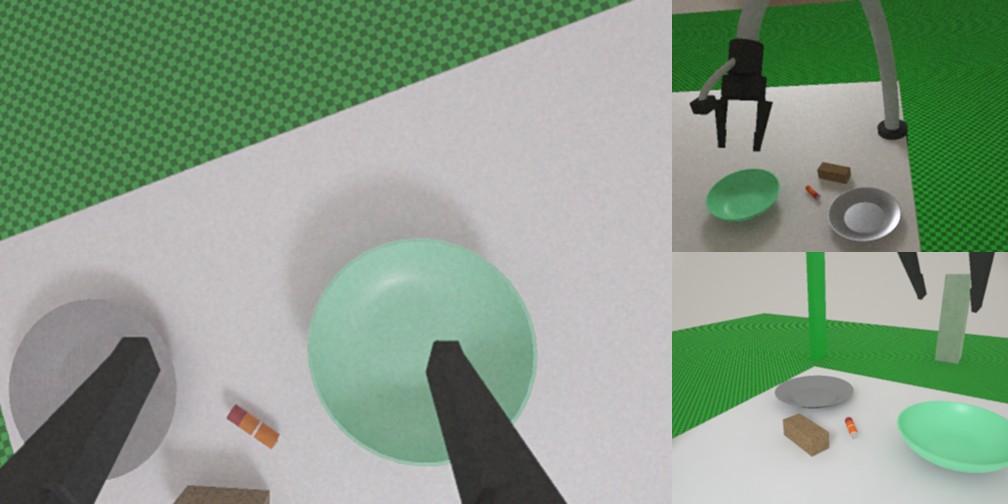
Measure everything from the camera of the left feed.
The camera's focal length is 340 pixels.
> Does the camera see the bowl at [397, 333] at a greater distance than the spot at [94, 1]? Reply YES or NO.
NO
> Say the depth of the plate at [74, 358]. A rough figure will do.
~0.33 m
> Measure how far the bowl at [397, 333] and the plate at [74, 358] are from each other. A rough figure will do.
~0.31 m
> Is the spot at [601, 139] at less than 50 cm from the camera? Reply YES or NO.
YES
